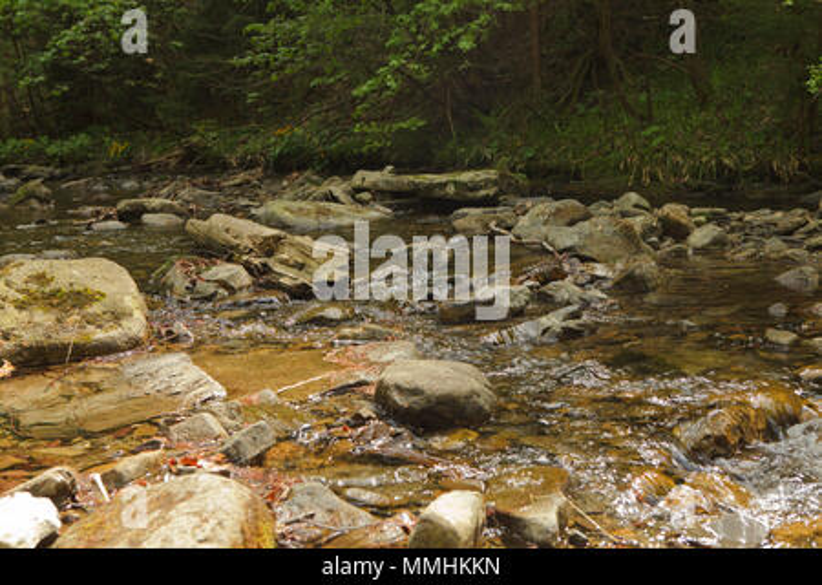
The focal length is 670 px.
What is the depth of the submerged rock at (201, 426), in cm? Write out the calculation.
Opposite edges: (167, 435), (227, 432)
Actual size ≈ 28.4 cm
Size in pixels = √((227 - 167)² + (435 - 432)²) = 60 px
Distance = focal length · actual size / size in pixels = 670 · 28.4 / 60 = 317.1 cm
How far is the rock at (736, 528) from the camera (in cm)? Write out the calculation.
Opposite edges: (712, 529), (768, 529)
Actual size ≈ 20.6 cm
Size in pixels = 768 - 712 = 56 px
Distance = focal length · actual size / size in pixels = 670 · 20.6 / 56 = 246.5 cm
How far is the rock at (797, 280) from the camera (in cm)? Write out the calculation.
Opposite edges: (774, 279), (819, 279)
Actual size ≈ 39.4 cm
Size in pixels = 819 - 774 = 45 px
Distance = focal length · actual size / size in pixels = 670 · 39.4 / 45 = 586.6 cm
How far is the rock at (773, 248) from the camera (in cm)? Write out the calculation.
Opposite edges: (762, 247), (787, 247)
Actual size ≈ 26.7 cm
Size in pixels = 787 - 762 = 25 px
Distance = focal length · actual size / size in pixels = 670 · 26.7 / 25 = 715.6 cm
